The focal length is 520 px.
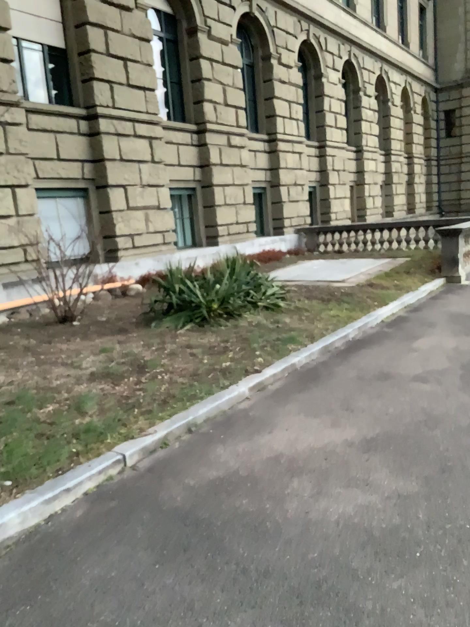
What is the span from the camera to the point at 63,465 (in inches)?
126

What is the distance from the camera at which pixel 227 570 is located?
7.63 feet

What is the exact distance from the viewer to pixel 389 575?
2.25 metres

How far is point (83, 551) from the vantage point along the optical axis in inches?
99.5

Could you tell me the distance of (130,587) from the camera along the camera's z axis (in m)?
2.26

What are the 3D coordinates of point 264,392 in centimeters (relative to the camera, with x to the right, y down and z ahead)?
(27, 75, 460)

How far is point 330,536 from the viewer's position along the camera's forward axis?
8.29 feet

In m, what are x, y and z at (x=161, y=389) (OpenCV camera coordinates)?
(-0.61, 0.70, 4.43)

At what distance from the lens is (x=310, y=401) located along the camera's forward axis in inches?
169

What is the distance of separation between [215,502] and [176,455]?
631mm

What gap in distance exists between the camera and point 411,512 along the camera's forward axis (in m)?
2.69

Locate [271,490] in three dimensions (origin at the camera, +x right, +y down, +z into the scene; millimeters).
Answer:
(215, 1041, 2975)

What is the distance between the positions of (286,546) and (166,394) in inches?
81.4

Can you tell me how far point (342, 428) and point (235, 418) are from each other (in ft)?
2.69

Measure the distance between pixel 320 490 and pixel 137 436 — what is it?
4.35 feet

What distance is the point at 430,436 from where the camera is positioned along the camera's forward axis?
138 inches

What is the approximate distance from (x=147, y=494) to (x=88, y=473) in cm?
42
